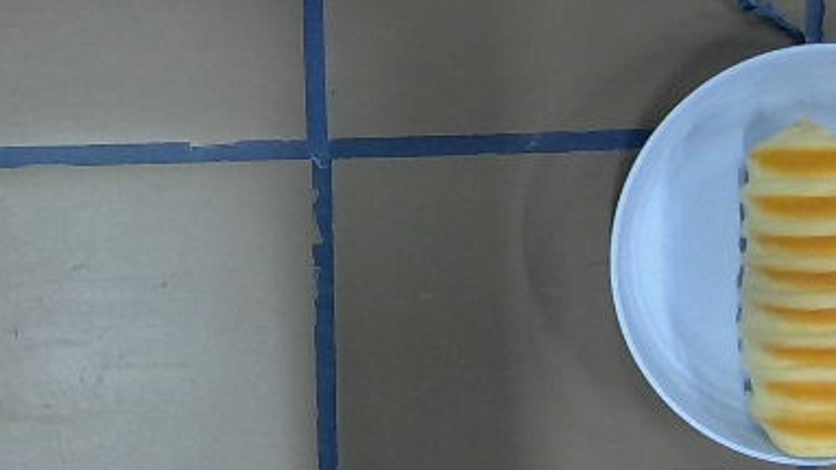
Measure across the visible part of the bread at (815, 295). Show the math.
True size ≈ 15.4 cm
Edges: (807, 121), (824, 455)
Apparent size = √((824 − 807)² + (455 − 121)²) = 334 px
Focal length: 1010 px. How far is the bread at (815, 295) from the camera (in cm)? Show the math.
Depth = focal length × true size ÷ apparent size = 1010 × 15.4 ÷ 334 = 46.6 cm
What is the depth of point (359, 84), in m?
0.49
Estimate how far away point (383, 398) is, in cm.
50.2
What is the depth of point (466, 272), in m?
0.50
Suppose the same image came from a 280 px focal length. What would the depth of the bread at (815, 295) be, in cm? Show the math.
Depth = focal length × true size ÷ apparent size = 280 × 15.4 ÷ 334 = 12.9 cm
